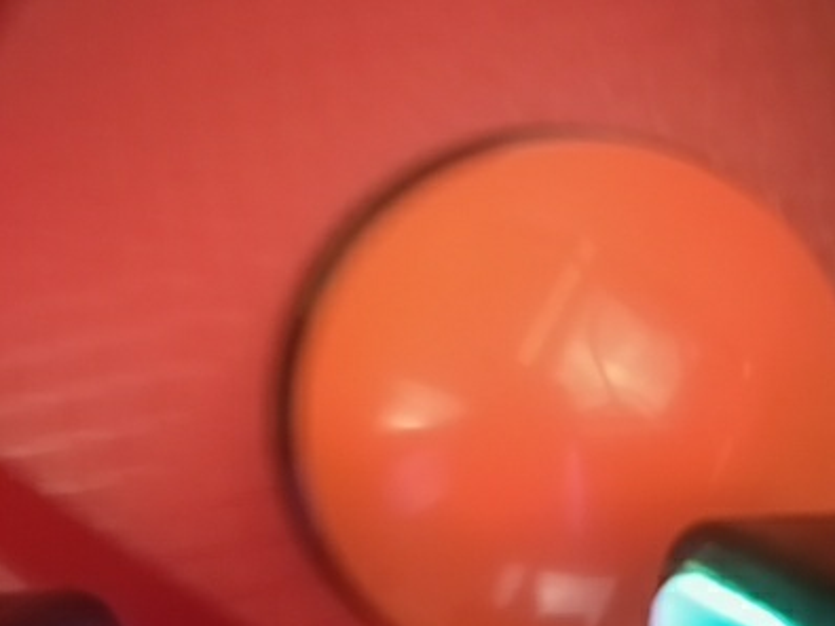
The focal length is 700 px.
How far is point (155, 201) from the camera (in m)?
0.12
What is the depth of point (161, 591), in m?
0.11
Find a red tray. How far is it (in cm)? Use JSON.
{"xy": [110, 96], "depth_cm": 11.7}
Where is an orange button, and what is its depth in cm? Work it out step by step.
Position in the image: (571, 352)
Edges: (353, 587), (771, 213)
Apparent size = sqrt((771 - 353)^2 + (587 - 213)^2) = 561 px
Actual size ≈ 6.8 cm
Distance from the camera = focal length * actual size / apparent size = 700 * 6.8 / 561 = 8.5 cm
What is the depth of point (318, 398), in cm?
8.5
